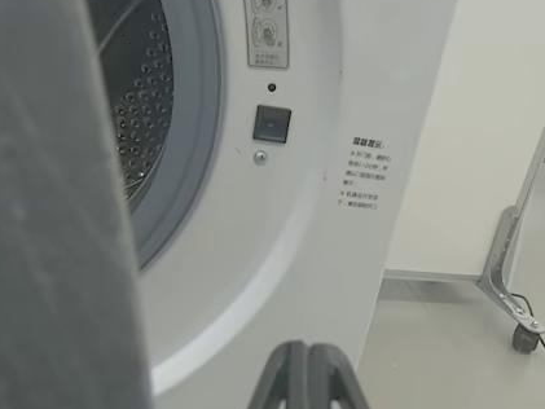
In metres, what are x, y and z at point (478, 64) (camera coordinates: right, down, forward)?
(0.339, -0.229, 1.079)

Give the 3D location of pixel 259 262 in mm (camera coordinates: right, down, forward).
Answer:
(-9, 40, 437)

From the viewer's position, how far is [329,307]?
442 millimetres

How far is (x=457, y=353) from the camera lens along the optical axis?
1.106 meters

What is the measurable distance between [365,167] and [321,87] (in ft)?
0.189

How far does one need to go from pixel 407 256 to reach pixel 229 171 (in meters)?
0.838

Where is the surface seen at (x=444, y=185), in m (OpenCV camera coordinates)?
(0.309, -0.032, 1.154)

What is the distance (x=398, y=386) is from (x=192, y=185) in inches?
26.78

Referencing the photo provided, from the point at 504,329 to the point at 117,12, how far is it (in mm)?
1074

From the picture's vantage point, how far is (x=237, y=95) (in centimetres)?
40.2

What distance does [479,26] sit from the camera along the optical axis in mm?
1055

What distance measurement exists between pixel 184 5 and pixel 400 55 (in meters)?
0.127

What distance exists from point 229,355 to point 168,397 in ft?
0.174

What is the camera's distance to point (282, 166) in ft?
1.375

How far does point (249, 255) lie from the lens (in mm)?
436

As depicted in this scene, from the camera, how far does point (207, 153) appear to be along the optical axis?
1.348 feet

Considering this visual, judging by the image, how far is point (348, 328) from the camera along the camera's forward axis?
0.449 meters

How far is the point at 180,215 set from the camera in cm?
42.1
